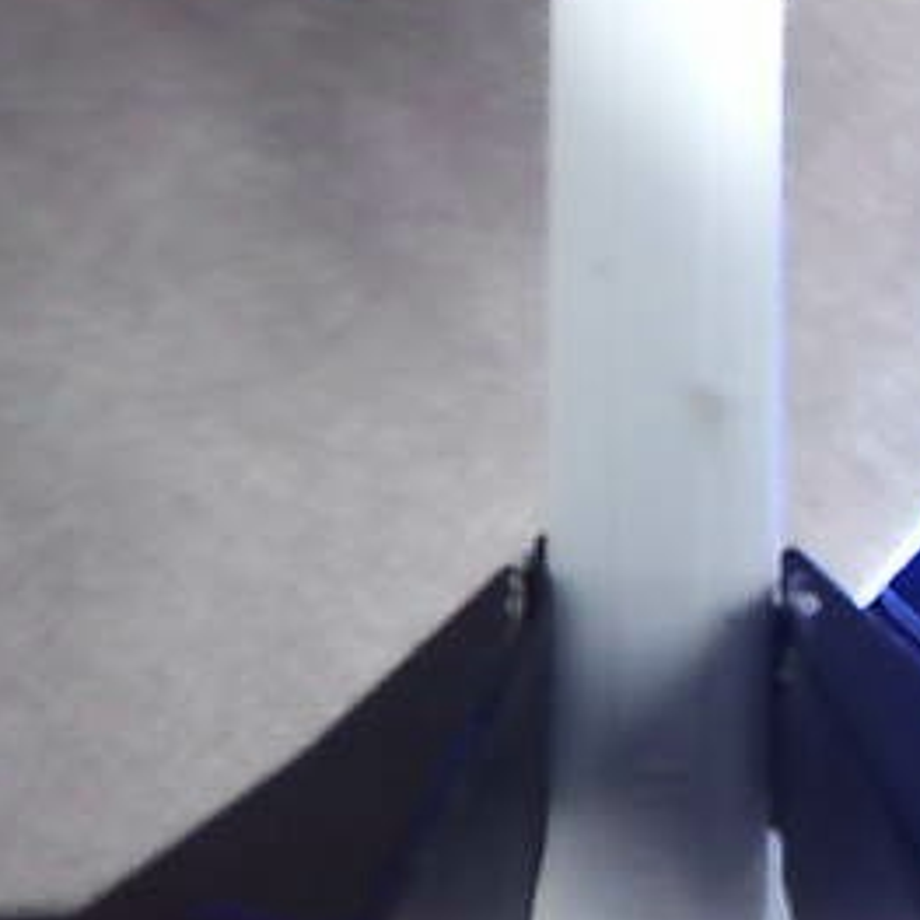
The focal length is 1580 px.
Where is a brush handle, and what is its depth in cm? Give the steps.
Position in the image: (669, 145)
Opposite edges: (550, 280), (781, 284)
Span in pixels = sqrt((781 - 550)**2 + (284 - 280)**2) = 231 px
Actual span ~ 1.7 cm
Distance = focal length * actual span / span in pixels = 1580 * 1.7 / 231 = 11.6 cm
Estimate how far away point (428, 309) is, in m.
0.246
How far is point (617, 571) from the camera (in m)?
0.116
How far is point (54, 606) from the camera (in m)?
0.251
